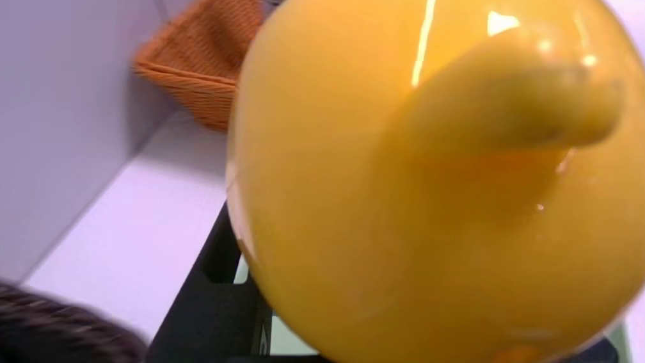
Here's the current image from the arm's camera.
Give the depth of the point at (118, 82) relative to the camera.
378mm
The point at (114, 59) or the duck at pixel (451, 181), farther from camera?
The point at (114, 59)
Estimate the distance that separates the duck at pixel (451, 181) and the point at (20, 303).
231mm
